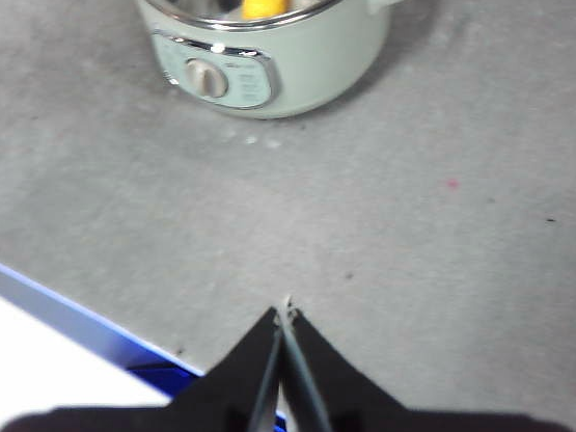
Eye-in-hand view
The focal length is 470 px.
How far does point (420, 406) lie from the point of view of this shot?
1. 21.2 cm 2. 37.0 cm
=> 2. 37.0 cm
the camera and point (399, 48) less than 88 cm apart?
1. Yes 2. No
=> 1. Yes
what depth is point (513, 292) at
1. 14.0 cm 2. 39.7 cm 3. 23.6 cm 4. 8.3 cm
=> 2. 39.7 cm
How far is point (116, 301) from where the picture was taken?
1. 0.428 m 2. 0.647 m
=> 1. 0.428 m
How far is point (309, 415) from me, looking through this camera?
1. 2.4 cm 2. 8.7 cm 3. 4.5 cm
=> 2. 8.7 cm
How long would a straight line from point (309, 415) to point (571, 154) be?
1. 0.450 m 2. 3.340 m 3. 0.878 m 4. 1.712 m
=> 1. 0.450 m
